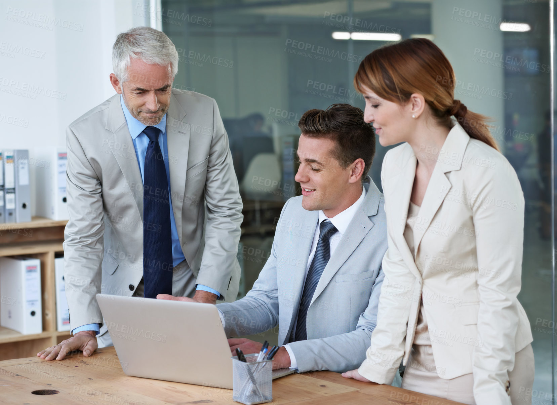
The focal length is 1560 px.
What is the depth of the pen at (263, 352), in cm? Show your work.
Edge pixels: (267, 340), (258, 361)
True span across the view ≈ 7.1 cm
Span in the image = √((267 − 258)² + (361 − 340)²) = 23 px
Distance from the camera = focal length × true span / span in the image = 1560 × 7.1 / 23 = 481.6 cm
